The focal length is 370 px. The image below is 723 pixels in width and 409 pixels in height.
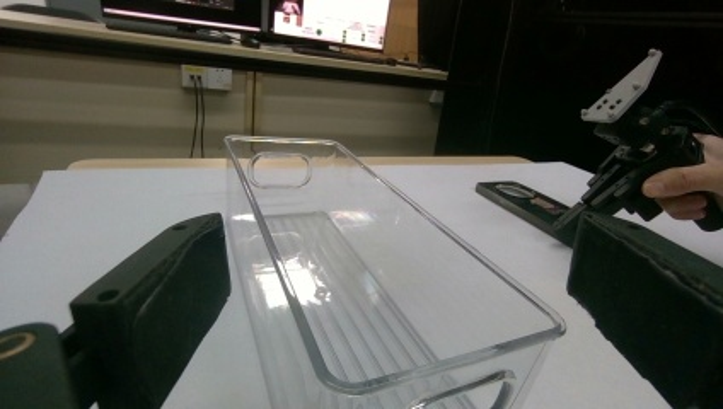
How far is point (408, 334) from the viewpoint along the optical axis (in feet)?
0.743

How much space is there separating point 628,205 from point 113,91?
144.4 centimetres

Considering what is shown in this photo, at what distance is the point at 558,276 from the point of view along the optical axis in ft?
1.049

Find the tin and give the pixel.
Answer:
(526, 203)

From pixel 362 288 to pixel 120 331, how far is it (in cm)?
21.1

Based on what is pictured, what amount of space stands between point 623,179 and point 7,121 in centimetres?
155.4

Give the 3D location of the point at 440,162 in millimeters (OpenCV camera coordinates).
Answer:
(143, -76, 674)

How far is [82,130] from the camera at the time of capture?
1.226 m

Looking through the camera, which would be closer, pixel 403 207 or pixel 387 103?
pixel 403 207

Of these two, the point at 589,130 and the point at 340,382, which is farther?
the point at 589,130

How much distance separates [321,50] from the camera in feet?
5.987

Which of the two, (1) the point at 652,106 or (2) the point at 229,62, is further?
(1) the point at 652,106

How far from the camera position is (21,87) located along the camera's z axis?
43.70 inches

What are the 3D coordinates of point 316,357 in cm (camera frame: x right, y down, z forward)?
(-1.3, 4.4, 10.7)

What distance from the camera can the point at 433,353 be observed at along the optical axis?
0.215m

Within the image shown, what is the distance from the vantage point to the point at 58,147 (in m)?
1.211

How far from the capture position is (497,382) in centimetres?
13.6

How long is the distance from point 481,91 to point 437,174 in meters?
1.170
